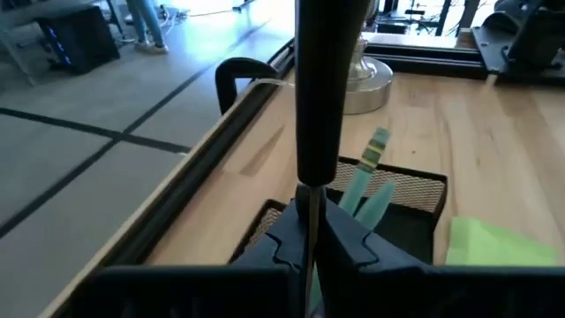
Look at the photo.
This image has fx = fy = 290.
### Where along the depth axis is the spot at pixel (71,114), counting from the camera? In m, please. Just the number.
2.114

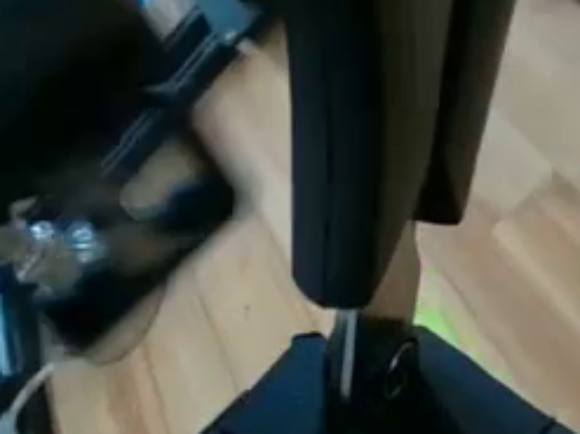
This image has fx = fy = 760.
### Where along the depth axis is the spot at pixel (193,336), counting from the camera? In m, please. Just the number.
0.521

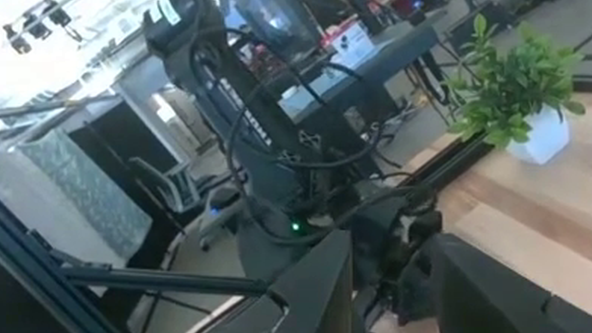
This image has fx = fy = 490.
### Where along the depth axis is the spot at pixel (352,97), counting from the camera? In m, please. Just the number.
1.158

